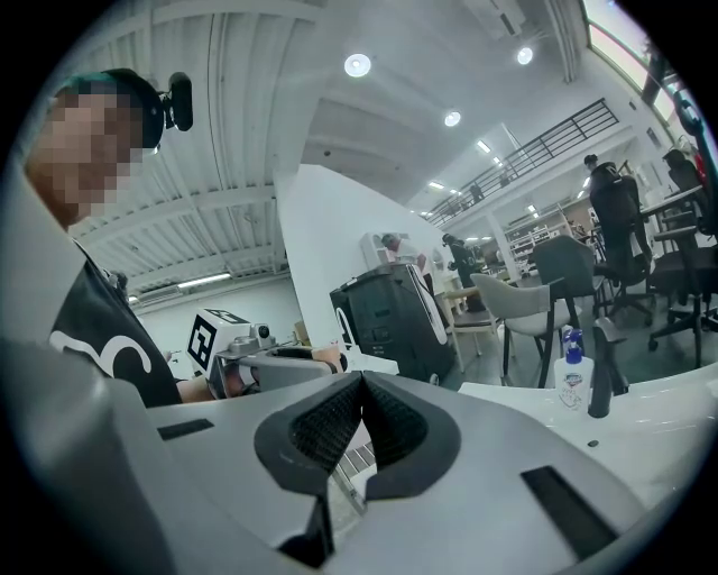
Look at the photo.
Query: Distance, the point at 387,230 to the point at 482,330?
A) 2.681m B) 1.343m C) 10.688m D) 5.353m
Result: A)
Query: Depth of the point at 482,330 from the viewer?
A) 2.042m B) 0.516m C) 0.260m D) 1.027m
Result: D)
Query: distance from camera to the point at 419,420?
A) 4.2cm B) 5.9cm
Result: B)
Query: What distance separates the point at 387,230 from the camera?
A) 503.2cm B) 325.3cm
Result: B)
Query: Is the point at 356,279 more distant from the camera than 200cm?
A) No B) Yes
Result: A)
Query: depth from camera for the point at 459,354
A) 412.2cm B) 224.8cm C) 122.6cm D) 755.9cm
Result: C)
